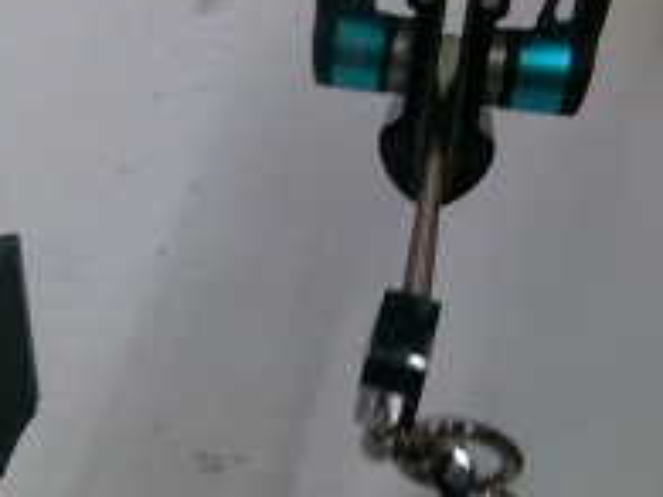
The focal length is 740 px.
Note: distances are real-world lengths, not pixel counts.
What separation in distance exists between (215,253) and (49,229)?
0.224 feet

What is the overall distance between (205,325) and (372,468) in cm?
7.5

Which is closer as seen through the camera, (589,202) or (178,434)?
(178,434)

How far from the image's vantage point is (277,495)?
224 millimetres

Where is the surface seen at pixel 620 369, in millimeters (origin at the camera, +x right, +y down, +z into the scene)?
(92, 39, 241)

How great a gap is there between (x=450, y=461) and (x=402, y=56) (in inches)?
2.75

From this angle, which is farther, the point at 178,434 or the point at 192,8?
the point at 192,8

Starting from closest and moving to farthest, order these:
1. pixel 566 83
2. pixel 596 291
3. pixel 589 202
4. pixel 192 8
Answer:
pixel 566 83
pixel 596 291
pixel 589 202
pixel 192 8

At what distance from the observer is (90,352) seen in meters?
0.253

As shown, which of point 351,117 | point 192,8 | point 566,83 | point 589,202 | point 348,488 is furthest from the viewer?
point 192,8

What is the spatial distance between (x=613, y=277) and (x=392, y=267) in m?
0.076

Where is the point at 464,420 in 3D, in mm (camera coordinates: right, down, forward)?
(41, 54, 234)

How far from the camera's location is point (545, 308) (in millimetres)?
254

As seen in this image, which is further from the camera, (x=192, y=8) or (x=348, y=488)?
(x=192, y=8)

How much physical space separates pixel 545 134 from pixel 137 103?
6.78 inches

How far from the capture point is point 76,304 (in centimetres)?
26.4

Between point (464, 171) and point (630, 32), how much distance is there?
22.8 centimetres

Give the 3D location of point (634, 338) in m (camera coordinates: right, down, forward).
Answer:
(0.099, 0.029, 0.247)

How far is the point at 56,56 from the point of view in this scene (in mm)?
338

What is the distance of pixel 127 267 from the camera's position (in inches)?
10.68

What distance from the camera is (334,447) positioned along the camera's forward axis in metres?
0.231

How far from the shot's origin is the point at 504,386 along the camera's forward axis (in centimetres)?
23.9

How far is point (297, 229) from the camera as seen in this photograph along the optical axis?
0.909ft
